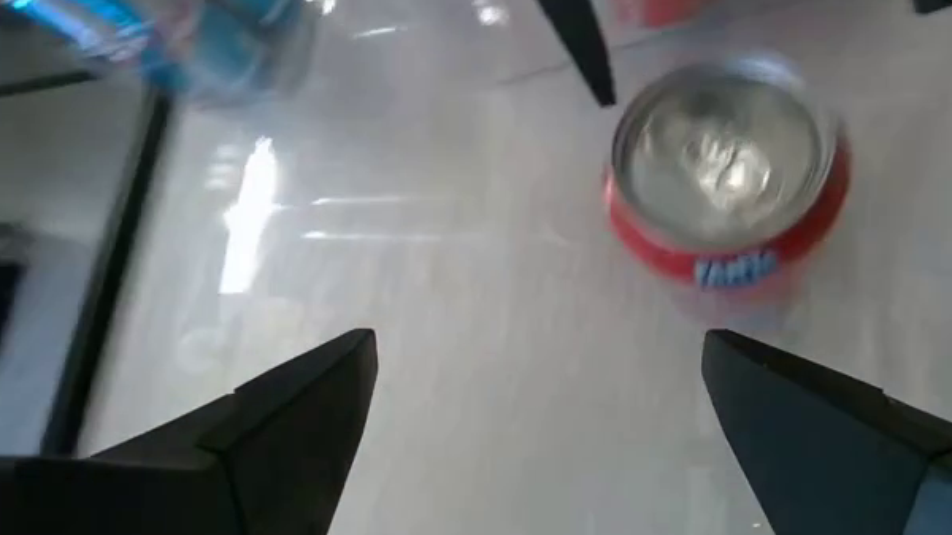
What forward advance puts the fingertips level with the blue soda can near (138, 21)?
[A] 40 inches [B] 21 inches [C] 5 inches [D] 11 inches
D
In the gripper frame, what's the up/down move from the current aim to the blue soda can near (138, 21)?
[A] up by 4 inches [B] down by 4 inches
A
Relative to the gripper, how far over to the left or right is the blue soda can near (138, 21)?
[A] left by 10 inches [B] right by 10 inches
A
